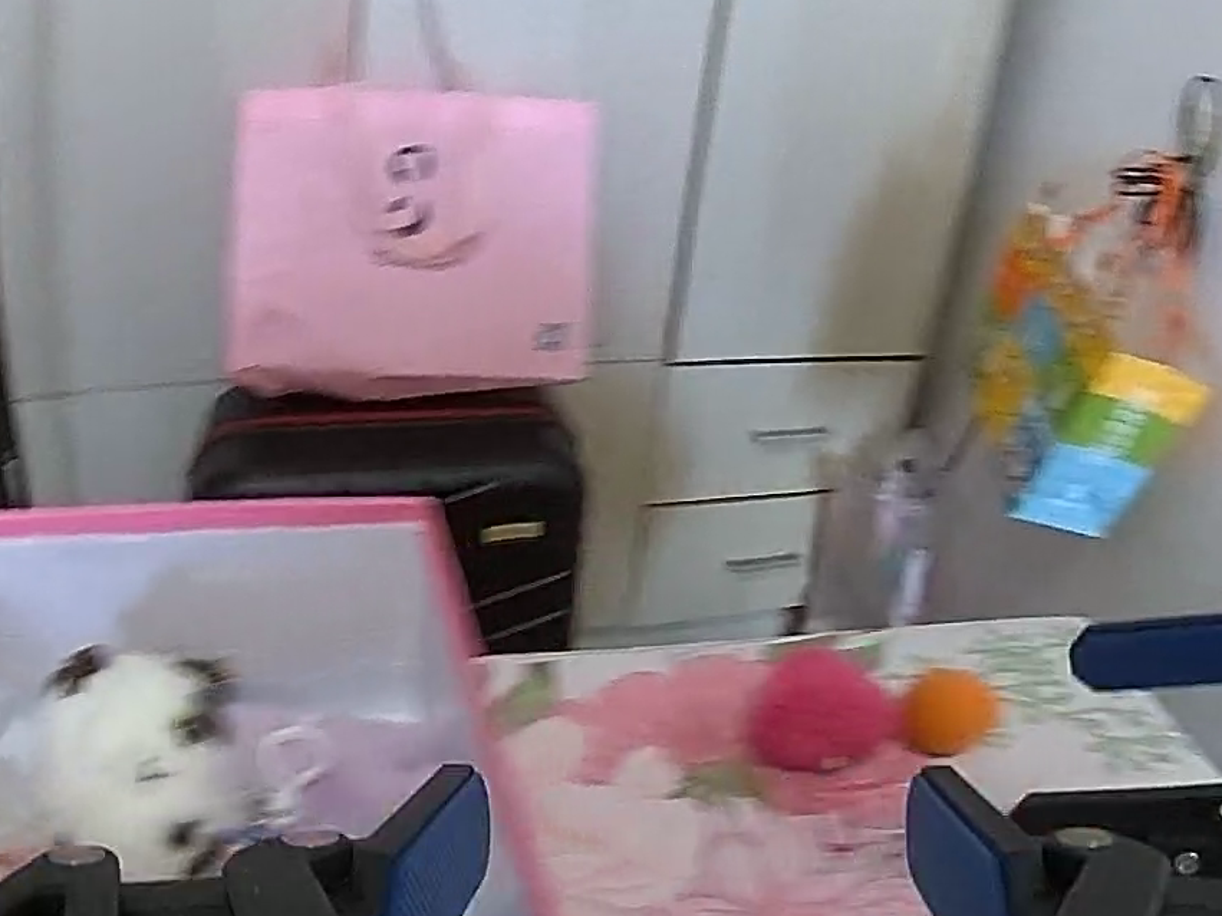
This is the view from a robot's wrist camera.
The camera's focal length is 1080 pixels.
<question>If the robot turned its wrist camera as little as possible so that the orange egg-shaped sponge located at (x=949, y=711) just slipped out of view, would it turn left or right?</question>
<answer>Left.</answer>
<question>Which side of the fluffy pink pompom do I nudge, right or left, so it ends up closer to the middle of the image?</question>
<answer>Right.</answer>
